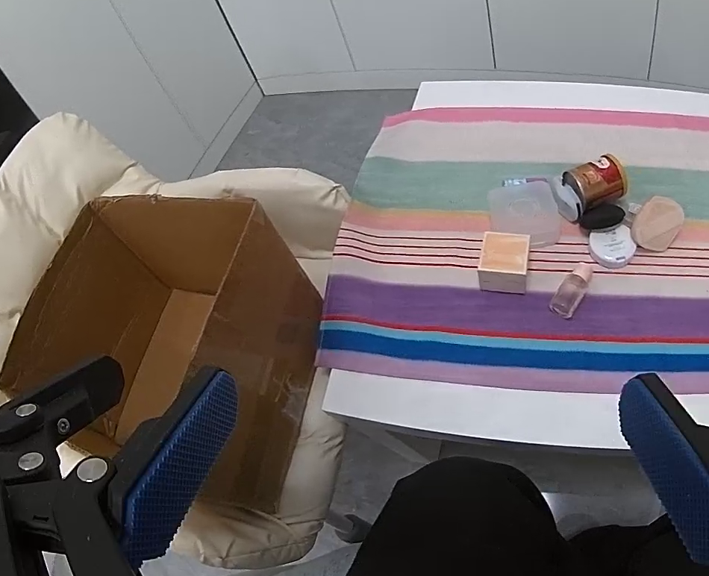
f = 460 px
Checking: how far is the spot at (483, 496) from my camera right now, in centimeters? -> 33.8 centimeters.
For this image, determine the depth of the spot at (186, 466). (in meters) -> 0.092 meters.
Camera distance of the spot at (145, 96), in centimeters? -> 116.5 centimeters.
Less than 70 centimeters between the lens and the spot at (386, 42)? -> No.
